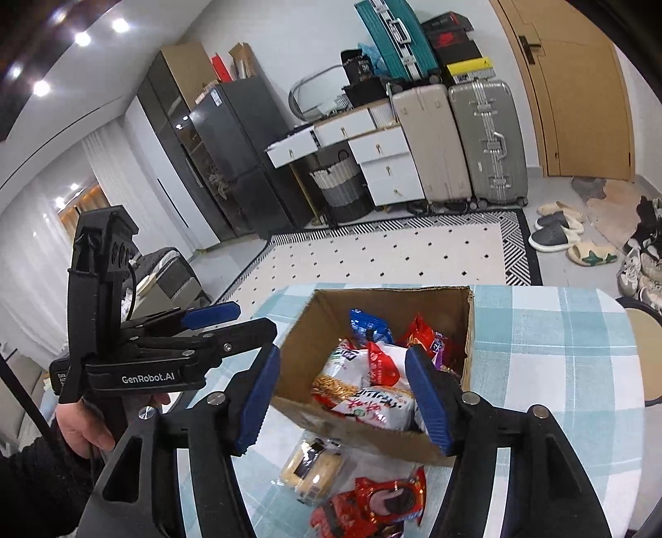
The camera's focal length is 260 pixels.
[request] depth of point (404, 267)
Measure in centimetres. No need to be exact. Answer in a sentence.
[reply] From the viewpoint of this photo, point (404, 267) is 131 cm away.
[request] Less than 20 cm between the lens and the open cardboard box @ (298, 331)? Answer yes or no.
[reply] No
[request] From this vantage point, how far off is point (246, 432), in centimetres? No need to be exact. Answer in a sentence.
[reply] Looking through the camera, point (246, 432) is about 7 cm away.
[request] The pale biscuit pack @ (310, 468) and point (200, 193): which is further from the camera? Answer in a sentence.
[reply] Depth comparison of the pale biscuit pack @ (310, 468) and point (200, 193): the farther is point (200, 193).
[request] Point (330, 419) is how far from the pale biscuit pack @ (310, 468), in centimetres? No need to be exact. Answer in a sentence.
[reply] The pale biscuit pack @ (310, 468) and point (330, 419) sit about 10 cm from each other.
